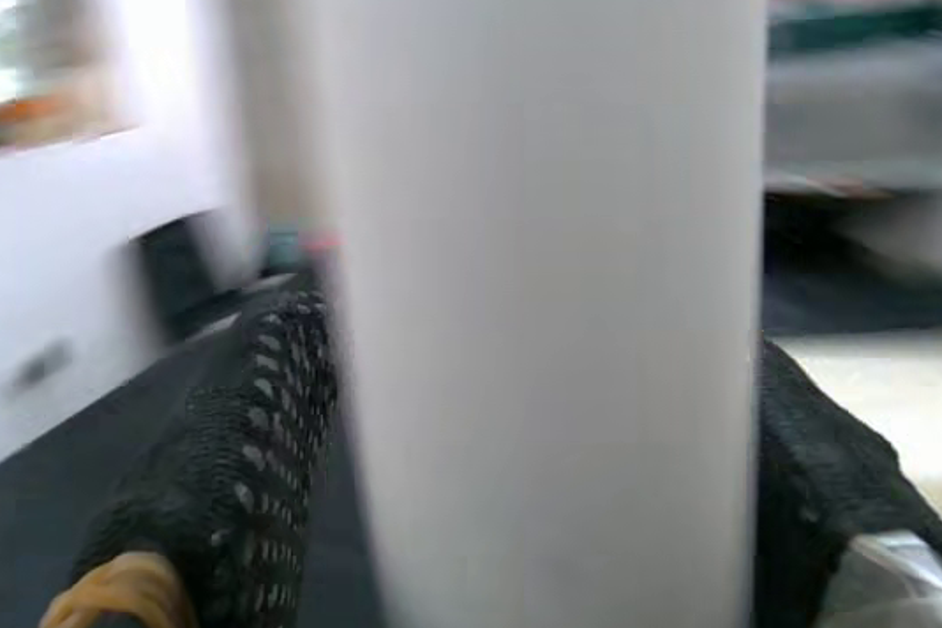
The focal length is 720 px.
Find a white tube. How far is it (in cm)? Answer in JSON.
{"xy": [538, 73], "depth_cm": 5.0}
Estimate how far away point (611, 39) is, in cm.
4.9
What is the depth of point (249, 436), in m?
0.063
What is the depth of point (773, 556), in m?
0.063
